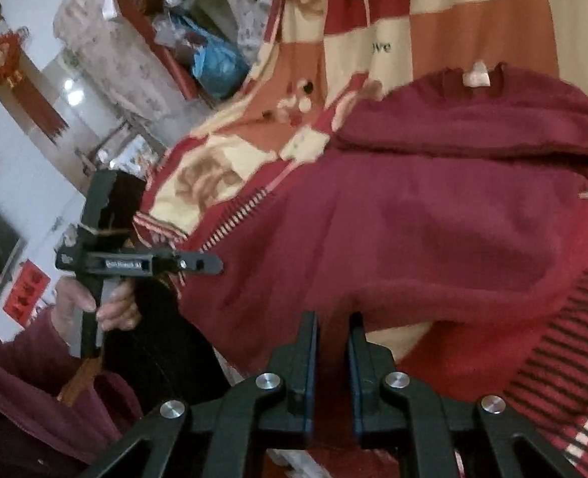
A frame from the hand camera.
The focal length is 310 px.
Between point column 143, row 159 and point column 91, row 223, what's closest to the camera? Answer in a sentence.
The closer one is point column 91, row 223.
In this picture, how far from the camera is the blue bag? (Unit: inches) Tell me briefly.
Depth: 39.9 inches.
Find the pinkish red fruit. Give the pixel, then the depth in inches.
There isn't a pinkish red fruit in this view.
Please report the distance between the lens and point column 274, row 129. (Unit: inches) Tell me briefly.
Somewhere near 27.2 inches.
